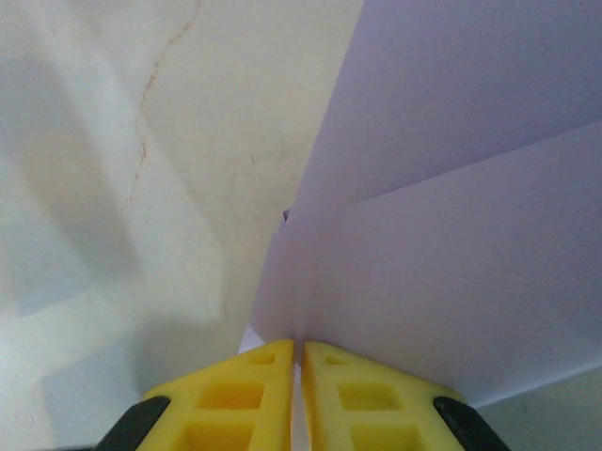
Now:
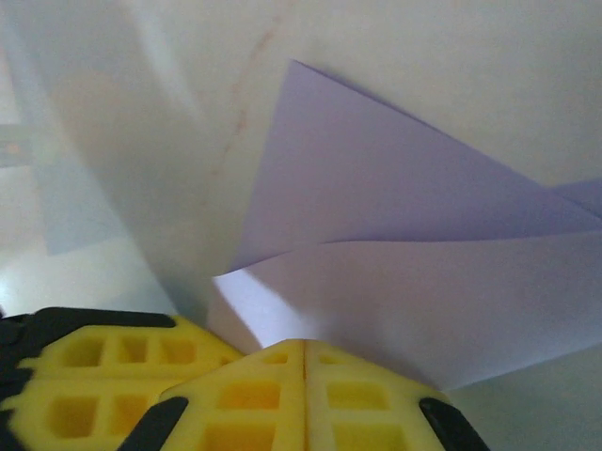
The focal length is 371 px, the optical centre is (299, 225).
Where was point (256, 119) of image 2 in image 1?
[154, 147]
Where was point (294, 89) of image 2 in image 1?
[178, 118]
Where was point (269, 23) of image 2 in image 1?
[152, 68]
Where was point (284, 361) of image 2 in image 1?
on the gripper
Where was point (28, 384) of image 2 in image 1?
out of view
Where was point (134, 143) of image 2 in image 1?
[66, 183]
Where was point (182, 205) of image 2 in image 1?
[110, 232]
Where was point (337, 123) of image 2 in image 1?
[211, 141]
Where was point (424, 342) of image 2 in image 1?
[304, 318]
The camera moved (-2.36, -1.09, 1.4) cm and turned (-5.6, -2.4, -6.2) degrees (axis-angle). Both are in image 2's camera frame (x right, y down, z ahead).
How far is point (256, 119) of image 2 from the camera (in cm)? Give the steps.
Match in image 1: (154, 147)
Lens distortion: small
Corrected for the turn = (154, 147) rotated by (5.6, 2.4, 6.2) degrees = (179, 95)
Shift in x = 179 - 256 = -77 px
Pixels from centre = 179 - 299 = -120 px
Depth = (focal length · move right - pixels from centre · move ahead) / shift = (371 · (-2.36) - (-120) · 1.4) / (-77) = (-875.56 - (-168)) / (-77) = -707.56 / (-77) = 9.2 cm
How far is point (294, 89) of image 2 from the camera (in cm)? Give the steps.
Match in image 1: (178, 118)
Lens distortion: small
Corrected for the turn = (178, 118) rotated by (5.6, 2.4, 6.2) degrees = (205, 67)
Shift in x = 205 - 294 = -89 px
Pixels from centre = 205 - 299 = -94 px
Depth = (focal length · move right - pixels from centre · move ahead) / shift = (371 · (-2.36) - (-94) · 1.4) / (-89) = (-875.56 - (-131.6)) / (-89) = -743.96 / (-89) = 8.4 cm
